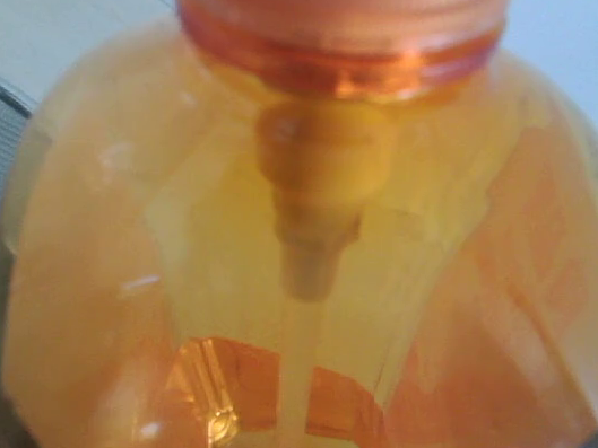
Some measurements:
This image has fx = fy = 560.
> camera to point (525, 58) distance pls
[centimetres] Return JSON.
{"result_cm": 34.9}
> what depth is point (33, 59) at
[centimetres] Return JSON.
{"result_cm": 33.7}
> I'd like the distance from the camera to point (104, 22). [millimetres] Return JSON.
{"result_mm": 391}
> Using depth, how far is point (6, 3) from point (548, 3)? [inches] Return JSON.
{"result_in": 13.3}
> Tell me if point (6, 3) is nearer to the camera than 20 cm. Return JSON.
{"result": false}
